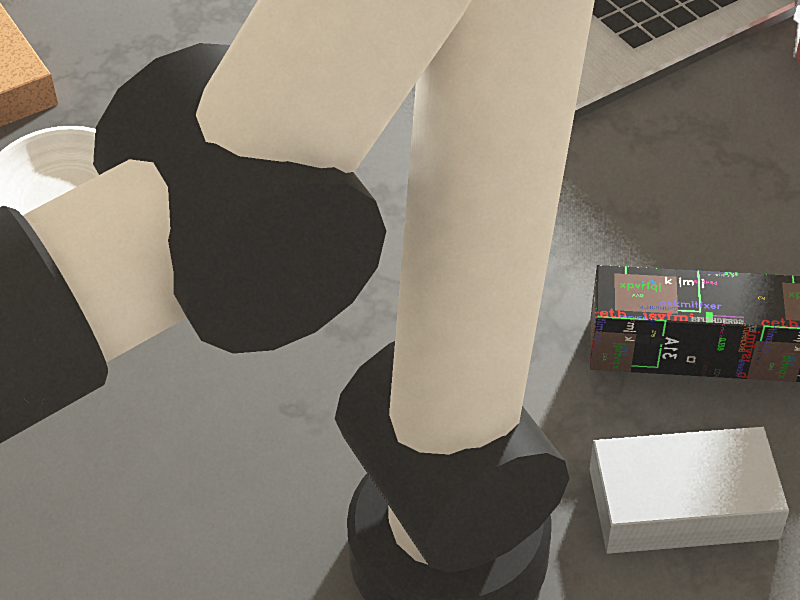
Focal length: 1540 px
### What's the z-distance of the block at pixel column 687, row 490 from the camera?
Approximately 30.0 inches.

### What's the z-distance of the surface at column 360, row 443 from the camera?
Approximately 27.4 inches.

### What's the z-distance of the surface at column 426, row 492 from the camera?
Approximately 26.0 inches.

